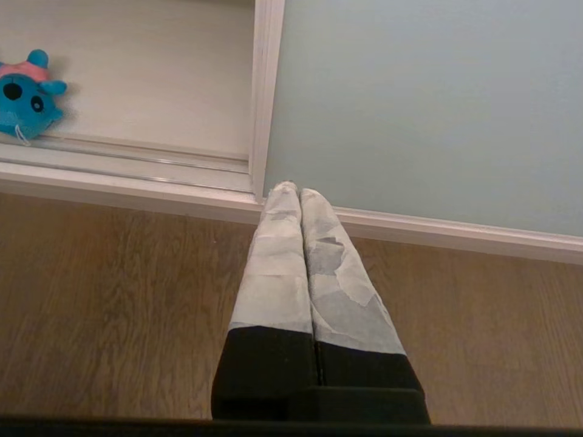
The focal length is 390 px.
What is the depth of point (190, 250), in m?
0.763
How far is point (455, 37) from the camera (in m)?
0.397
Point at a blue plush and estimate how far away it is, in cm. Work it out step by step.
Location: (19, 111)
Edge pixels: (19, 64), (22, 141)
Apparent size = √((22 - 19)² + (141 - 64)²) = 77 px
True size ≈ 14.6 cm
Distance = focal length × true size / apparent size = 390 × 14.6 / 77 = 73.9 cm
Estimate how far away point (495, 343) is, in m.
0.777
